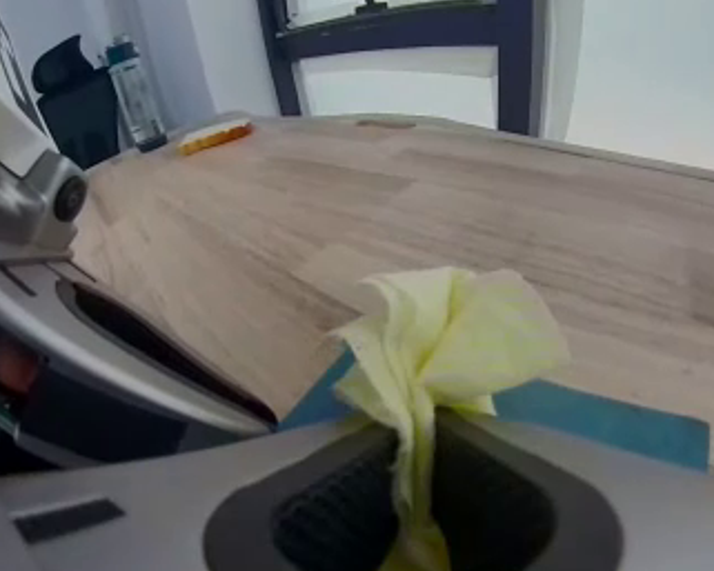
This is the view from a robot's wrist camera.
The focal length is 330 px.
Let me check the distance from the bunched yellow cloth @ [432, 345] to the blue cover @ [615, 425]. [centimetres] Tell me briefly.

Straight line: 7.0 cm.

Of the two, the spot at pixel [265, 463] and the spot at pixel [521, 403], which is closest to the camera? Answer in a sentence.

The spot at pixel [265, 463] is nearer the lens.

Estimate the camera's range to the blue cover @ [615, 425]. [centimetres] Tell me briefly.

Maybe 9.0 cm.

